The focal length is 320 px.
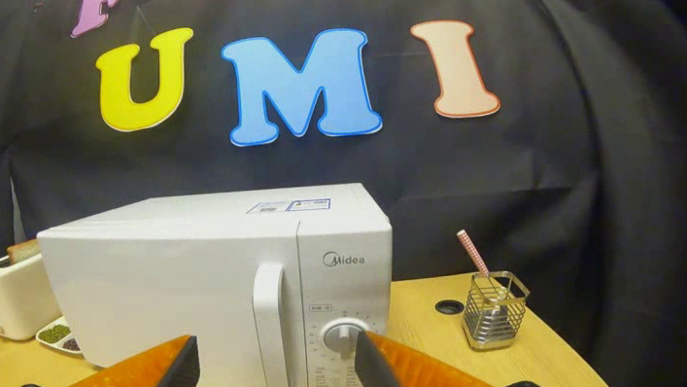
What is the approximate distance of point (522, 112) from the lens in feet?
2.150

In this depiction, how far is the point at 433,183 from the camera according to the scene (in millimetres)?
680

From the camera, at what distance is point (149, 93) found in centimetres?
67.5

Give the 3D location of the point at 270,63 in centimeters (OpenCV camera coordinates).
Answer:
(-15.3, -34.9, 66.9)

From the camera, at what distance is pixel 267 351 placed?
0.237 m

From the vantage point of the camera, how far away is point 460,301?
546 mm

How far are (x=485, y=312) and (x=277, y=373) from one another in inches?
11.41

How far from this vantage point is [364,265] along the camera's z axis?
0.244 metres

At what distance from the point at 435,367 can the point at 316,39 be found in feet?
2.462

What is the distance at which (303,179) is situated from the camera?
2.273 ft

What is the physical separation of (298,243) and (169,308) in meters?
0.155

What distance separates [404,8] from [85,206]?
3.517ft

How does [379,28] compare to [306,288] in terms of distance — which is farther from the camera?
[379,28]

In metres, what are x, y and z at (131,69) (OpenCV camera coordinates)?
(-0.552, -0.412, 0.669)

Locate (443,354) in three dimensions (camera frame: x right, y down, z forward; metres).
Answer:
(0.156, 0.254, 0.386)

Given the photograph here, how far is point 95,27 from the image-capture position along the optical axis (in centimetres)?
66.0

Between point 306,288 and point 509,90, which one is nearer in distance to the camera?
point 306,288

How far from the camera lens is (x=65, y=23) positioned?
2.131ft

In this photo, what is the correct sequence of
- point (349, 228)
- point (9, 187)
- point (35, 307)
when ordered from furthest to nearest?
point (9, 187) → point (35, 307) → point (349, 228)

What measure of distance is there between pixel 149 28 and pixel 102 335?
88.9cm

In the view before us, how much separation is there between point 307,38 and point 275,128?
10.52 inches

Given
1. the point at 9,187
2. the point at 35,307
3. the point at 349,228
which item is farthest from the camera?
the point at 9,187

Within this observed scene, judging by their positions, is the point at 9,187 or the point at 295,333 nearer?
the point at 295,333
